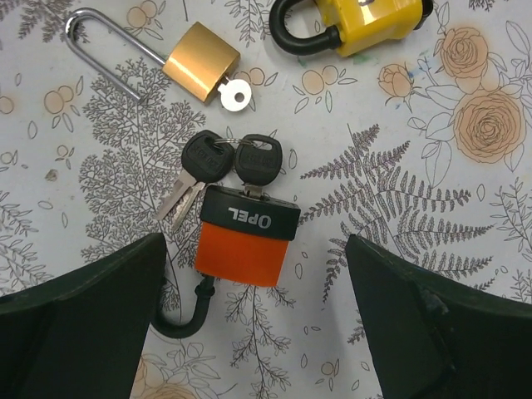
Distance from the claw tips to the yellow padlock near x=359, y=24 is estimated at 0.107 m.
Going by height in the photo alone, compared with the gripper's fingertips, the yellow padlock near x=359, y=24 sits higher.
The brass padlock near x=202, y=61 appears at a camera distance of 0.153 m.
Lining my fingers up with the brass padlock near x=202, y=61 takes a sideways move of 0.026 m left.
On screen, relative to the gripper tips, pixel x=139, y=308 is lower.
